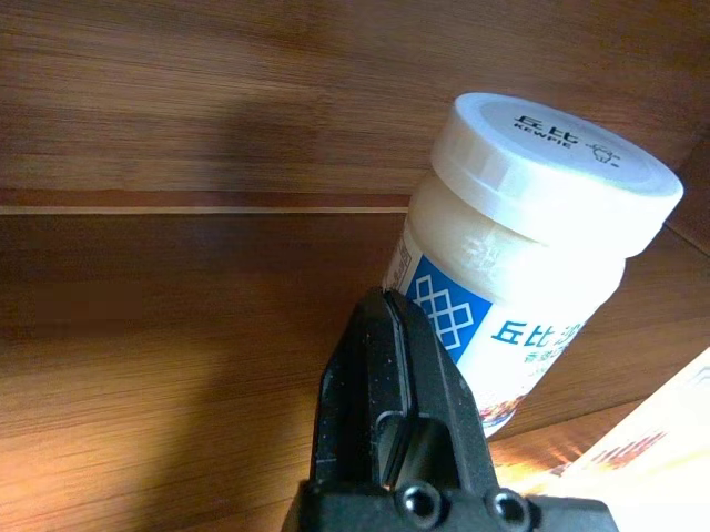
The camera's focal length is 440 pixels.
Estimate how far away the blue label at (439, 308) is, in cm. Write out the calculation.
Actual size ≈ 1.8 cm
Edges: (409, 287), (474, 332)
Size in the image = √((474 − 409)² + (332 − 287)²) = 79 px
Depth = focal length × actual size / size in the image = 440 × 1.8 / 79 = 10.0 cm
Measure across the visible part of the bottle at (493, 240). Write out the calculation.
Actual size ≈ 5.1 cm
Edges: (419, 186), (592, 312)
Size in the image = √((592 − 419)² + (312 − 186)²) = 214 px
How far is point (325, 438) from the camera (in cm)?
6.9
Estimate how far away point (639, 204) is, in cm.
8.6
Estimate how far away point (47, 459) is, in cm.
11.5
